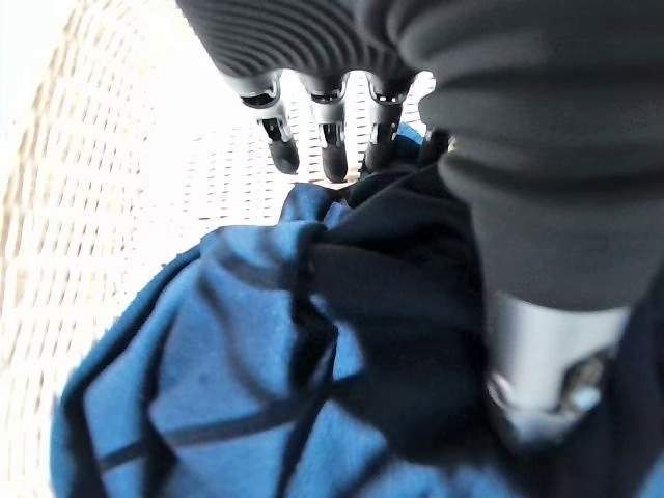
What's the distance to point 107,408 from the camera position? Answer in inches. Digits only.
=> 3.6
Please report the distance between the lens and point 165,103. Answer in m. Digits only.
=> 0.256
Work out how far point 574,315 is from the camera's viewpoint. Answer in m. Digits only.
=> 0.064
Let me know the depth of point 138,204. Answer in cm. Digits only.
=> 23.6
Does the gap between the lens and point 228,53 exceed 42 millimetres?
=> yes
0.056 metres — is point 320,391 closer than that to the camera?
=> no
